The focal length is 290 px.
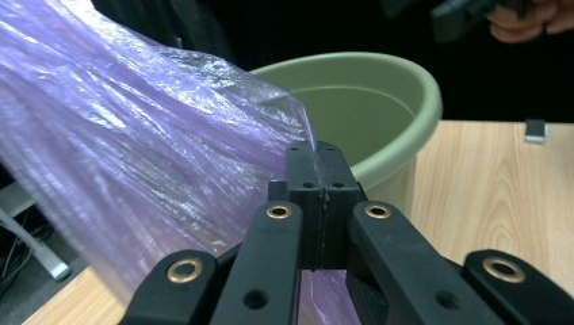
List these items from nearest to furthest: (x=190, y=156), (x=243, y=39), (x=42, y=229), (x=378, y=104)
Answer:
(x=190, y=156), (x=378, y=104), (x=243, y=39), (x=42, y=229)

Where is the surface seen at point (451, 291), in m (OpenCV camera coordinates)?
(0.027, 0.022, 0.048)

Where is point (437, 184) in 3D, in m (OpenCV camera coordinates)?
(0.198, 0.030, 0.379)

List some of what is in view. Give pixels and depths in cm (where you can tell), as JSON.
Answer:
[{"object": "green bucket", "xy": [379, 110], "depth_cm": 25.5}, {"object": "purple bag", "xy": [137, 168]}]

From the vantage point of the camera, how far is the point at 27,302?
1.301 metres

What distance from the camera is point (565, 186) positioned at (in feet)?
1.077

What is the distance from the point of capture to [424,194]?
0.372m

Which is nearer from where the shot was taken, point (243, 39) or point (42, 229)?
point (243, 39)

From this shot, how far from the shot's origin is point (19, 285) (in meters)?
1.410

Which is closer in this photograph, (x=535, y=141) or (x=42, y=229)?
(x=535, y=141)

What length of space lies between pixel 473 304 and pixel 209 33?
56.59 inches

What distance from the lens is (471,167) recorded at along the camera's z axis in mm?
389

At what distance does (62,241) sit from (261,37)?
153.6 cm

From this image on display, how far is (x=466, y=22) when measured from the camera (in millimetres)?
194

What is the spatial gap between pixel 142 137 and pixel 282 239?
0.312 ft

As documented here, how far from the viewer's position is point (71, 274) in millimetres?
1380

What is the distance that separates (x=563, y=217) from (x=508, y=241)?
0.217 ft

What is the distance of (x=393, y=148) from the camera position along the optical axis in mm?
160
